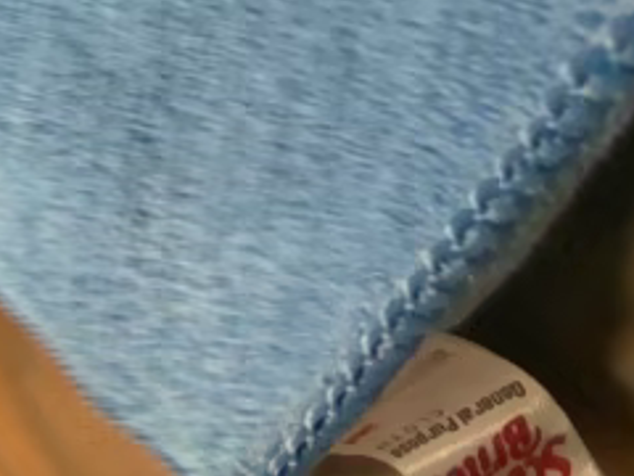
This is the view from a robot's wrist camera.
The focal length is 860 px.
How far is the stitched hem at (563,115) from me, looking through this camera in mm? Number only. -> 87
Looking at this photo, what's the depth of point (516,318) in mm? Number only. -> 97
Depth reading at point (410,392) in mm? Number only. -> 101
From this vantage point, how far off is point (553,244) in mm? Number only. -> 93
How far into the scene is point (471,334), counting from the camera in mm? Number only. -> 101
